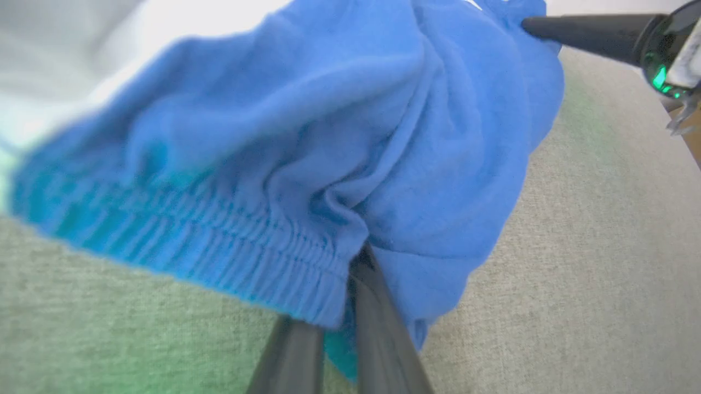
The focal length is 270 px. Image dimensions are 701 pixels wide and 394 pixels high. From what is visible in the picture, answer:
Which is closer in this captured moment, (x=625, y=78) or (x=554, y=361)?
(x=554, y=361)

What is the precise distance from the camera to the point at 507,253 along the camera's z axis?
0.126 metres

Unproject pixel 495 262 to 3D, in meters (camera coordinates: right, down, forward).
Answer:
(0.067, 0.033, 0.123)

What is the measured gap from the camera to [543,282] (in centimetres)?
12.8

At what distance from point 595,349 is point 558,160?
0.347 ft

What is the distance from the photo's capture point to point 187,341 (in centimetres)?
7.6

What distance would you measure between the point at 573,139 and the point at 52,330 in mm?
261

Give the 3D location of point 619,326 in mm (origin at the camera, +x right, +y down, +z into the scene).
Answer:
(152, 77, 144)

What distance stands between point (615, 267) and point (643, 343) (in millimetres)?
51

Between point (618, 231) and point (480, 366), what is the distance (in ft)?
0.460

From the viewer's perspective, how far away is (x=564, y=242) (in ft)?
0.464

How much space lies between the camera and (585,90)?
0.692 feet

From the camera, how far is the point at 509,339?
11.3 centimetres

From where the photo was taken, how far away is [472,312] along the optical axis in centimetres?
11.0

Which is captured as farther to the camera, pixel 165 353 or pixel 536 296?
pixel 536 296

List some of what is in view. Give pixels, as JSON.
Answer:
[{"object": "shorts", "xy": [328, 137]}]

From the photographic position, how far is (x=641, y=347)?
14.9cm

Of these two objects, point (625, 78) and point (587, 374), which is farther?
point (625, 78)
